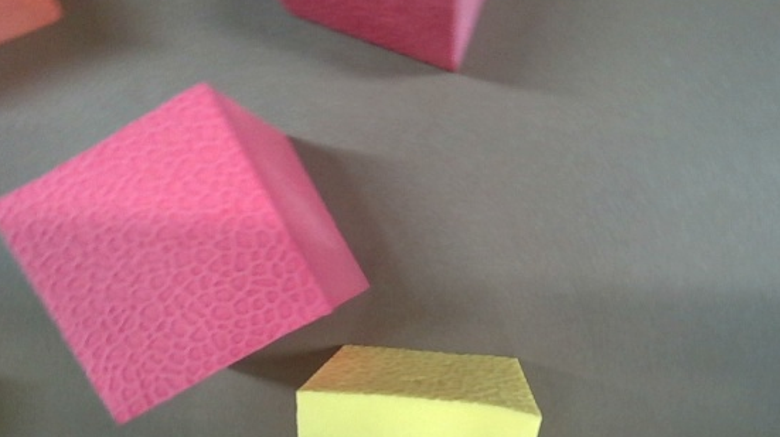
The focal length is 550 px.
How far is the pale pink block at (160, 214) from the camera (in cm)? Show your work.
Physical span ~ 5.8 cm
Edge pixels: (115, 135), (242, 357)
Span in the image = sqrt((242 - 115)**2 + (357 - 135)**2) = 256 px
Depth = focal length * physical span / span in the image = 550 * 5.8 / 256 = 12.5 cm
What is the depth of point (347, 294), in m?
0.15
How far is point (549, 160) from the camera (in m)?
0.18
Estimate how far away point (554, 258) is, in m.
0.19
